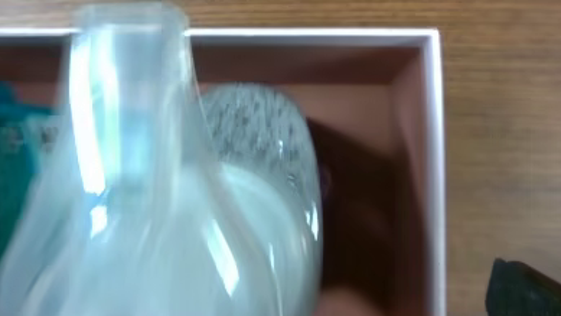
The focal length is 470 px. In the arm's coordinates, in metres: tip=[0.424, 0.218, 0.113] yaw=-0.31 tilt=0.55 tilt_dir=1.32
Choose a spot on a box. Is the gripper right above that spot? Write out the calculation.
Box: at (378, 126)
Where the gripper would land: (306, 215)
Gap right in the picture ≈ 0.034 m
Gap up in the picture ≈ 0.041 m
Picture right, in the arm's axes = (cos(yaw), sin(yaw)) = (cos(-0.31), sin(-0.31)) = (0.952, -0.305)
Picture up, in the arm's axes = (-sin(yaw), cos(yaw)) = (0.305, 0.952)
Move = gap right * picture right + gap up * picture up = 0.034 * (0.952, -0.305) + 0.041 * (0.305, 0.952) = (0.045, 0.029) m
Goal = tip + move = (0.424, 0.218) + (0.045, 0.029) = (0.469, 0.247) m
Length of the move = sqrt(0.045^2 + 0.029^2) = 0.054 m
Lined up (within 0.02 m)? 0.054 >= 0.02, so no
